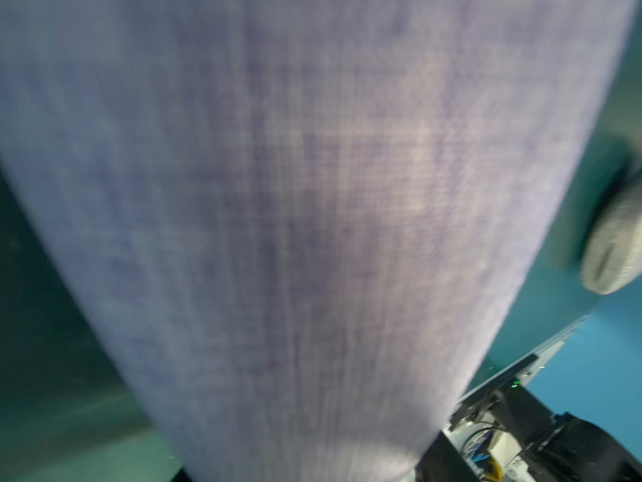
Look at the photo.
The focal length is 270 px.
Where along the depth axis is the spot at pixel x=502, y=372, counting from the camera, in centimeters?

36.3 cm

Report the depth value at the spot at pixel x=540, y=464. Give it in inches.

11.9 in

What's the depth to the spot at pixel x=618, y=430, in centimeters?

47.5 cm

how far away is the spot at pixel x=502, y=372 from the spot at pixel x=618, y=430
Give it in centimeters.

35.8 cm

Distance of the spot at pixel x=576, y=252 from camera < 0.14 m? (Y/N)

N

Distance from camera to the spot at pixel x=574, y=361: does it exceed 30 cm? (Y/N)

Y

